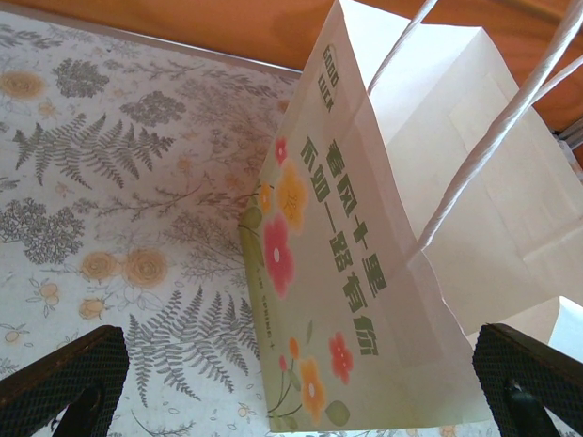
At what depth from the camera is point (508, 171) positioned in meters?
0.221

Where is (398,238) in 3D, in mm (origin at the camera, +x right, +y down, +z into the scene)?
(46, 8, 156)

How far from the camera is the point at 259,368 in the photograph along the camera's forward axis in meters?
0.345

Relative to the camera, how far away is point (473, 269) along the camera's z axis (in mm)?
243

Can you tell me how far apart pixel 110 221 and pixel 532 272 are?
0.354 metres

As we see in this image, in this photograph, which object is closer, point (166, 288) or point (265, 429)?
point (265, 429)

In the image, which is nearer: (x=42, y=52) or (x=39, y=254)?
(x=39, y=254)

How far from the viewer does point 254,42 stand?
55.5cm

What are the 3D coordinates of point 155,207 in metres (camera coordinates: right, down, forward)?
(-0.143, -0.012, 0.386)

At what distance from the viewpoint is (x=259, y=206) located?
1.091 ft

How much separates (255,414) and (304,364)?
0.348 ft

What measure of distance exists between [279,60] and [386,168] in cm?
48.9

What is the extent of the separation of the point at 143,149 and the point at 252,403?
0.290 metres

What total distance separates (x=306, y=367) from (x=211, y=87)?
0.387m

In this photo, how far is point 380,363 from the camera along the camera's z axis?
175 mm

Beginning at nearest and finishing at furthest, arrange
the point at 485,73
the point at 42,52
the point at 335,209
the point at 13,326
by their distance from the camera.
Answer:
the point at 335,209
the point at 485,73
the point at 13,326
the point at 42,52

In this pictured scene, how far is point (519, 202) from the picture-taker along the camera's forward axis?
215 millimetres

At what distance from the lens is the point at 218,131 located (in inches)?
18.23

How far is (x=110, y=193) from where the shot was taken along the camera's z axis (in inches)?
14.80

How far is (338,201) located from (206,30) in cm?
44.9

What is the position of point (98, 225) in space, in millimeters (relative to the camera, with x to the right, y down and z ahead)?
(-188, 6, 356)

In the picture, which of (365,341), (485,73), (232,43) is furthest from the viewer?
(232,43)

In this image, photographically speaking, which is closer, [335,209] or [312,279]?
[335,209]
